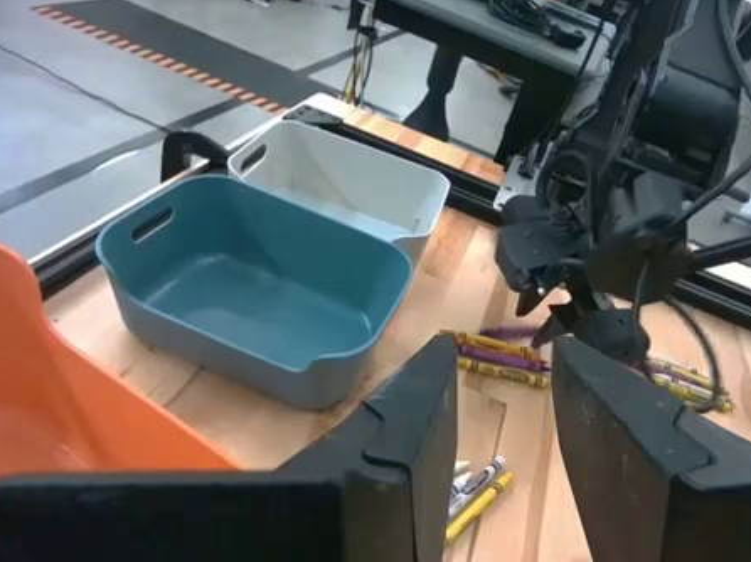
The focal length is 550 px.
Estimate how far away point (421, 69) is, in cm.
369.6
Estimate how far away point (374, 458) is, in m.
0.060
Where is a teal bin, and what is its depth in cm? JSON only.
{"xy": [260, 290], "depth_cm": 47.8}
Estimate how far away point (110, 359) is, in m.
0.385
